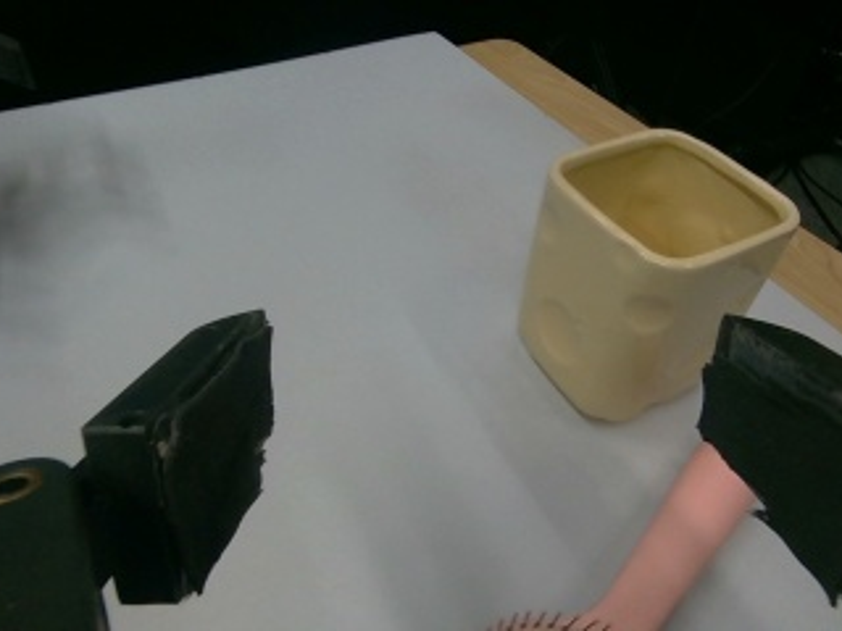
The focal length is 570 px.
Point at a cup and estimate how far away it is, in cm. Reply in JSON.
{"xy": [667, 227], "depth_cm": 28.5}
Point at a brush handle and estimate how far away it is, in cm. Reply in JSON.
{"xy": [709, 503], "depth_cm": 22.6}
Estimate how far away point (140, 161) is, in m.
0.43
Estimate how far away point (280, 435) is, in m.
0.27
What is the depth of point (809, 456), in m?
0.07
